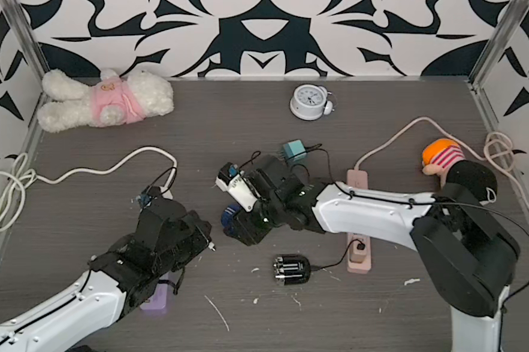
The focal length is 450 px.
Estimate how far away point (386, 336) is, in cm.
82.8
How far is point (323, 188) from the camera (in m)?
0.681
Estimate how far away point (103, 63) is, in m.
1.223
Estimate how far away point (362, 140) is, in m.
1.082
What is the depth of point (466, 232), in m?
0.554
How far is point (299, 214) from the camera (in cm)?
69.0
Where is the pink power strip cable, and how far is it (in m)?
(498, 148), 1.133 m
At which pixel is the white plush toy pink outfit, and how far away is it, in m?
(69, 104), 1.033 m
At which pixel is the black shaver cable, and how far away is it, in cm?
(360, 245), 84.3 cm
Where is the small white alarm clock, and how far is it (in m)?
(308, 101), 1.126 m
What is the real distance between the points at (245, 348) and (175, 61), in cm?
72.0
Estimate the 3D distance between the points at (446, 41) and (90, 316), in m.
1.050
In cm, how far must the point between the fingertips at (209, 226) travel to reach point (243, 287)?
13.4
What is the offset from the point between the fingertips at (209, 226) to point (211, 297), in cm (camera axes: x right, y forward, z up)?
0.4, -0.5, -13.4
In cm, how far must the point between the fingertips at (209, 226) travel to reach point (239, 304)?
15.6
